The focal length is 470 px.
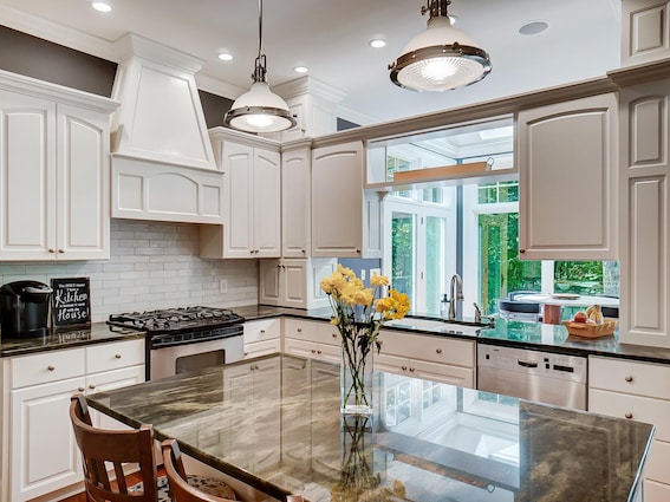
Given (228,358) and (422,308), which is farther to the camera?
(422,308)

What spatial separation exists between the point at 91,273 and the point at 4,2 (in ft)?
5.90

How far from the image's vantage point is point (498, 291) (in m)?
6.87

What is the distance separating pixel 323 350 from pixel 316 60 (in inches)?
93.6

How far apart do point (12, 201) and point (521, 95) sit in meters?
3.20

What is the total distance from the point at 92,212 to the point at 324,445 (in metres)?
2.49

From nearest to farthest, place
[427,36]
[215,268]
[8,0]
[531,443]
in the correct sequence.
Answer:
[531,443] < [427,36] < [8,0] < [215,268]

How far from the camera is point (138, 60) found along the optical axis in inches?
135

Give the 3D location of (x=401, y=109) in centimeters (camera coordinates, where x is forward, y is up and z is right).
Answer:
(509, 155, 72)

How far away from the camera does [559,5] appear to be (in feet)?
9.60

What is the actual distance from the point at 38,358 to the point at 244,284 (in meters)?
2.11

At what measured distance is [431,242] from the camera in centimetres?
669

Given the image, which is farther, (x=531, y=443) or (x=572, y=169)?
(x=572, y=169)

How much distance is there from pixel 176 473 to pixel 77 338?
82.9 inches

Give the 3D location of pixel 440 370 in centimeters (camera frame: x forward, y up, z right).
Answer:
(312, -80, 70)

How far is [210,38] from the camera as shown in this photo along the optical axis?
3.43 m

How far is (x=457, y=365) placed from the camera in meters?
3.03

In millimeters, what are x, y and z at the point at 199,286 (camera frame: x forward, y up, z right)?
(4110, -313, -1201)

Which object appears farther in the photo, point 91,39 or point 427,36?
point 91,39

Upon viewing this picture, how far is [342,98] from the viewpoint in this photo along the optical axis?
15.2 feet

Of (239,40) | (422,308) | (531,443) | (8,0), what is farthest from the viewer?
(422,308)

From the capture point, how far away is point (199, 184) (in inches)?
147

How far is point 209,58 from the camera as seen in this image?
12.4ft
